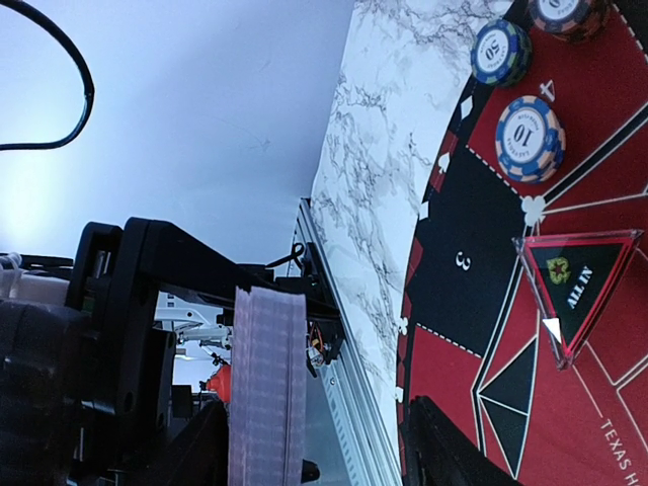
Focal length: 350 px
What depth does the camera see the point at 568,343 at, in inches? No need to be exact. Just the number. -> 5
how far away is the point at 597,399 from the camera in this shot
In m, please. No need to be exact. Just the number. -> 0.10
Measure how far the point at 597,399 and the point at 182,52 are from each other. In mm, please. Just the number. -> 579
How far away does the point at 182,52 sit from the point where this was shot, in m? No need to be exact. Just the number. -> 0.44
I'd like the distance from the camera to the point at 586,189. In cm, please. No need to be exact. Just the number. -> 12
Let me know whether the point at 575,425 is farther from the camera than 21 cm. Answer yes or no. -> no
